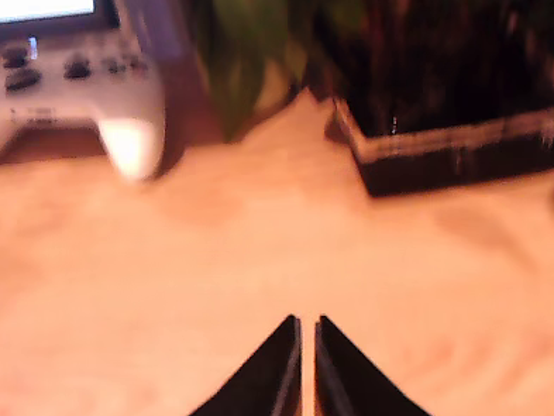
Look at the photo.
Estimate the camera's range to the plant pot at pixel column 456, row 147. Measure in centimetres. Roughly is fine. 34
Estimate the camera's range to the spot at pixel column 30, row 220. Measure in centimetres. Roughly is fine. 40
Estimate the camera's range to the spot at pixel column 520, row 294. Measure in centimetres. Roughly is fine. 30
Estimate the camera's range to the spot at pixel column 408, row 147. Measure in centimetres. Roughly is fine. 34
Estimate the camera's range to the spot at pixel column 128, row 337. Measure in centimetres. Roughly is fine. 31
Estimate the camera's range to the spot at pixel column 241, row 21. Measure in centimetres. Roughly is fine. 33
